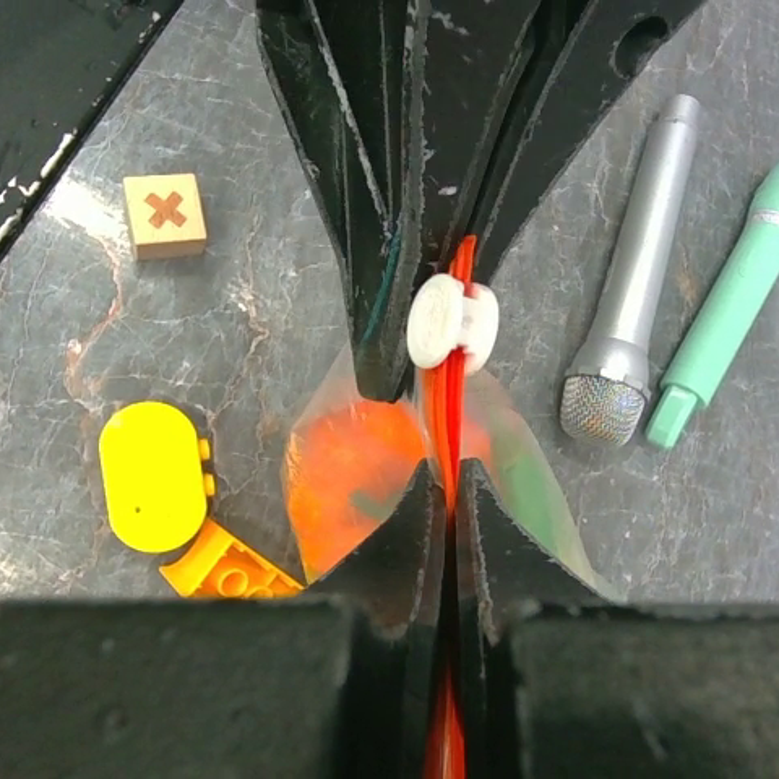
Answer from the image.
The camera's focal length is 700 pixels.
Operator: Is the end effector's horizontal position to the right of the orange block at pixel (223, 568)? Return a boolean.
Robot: True
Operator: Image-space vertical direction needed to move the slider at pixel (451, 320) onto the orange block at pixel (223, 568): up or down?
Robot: Down
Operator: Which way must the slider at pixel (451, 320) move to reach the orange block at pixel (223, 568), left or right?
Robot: Left
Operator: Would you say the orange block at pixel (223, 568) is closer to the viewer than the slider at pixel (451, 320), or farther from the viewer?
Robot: Farther
